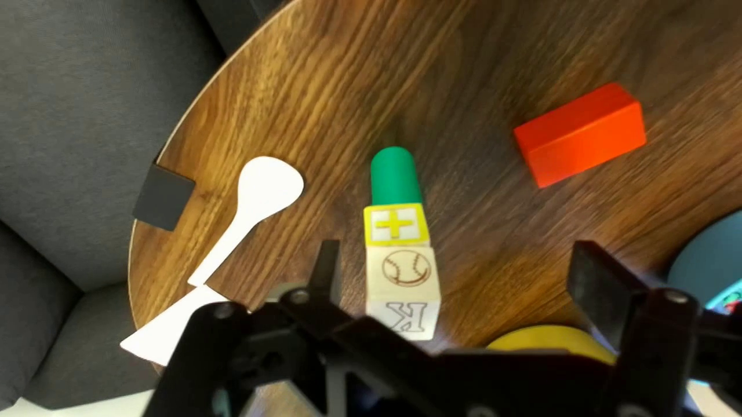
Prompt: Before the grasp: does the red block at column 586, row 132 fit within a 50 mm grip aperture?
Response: yes

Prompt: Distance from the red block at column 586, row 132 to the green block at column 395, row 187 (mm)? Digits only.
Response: 105

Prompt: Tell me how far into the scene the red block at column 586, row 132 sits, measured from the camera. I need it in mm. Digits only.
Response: 227

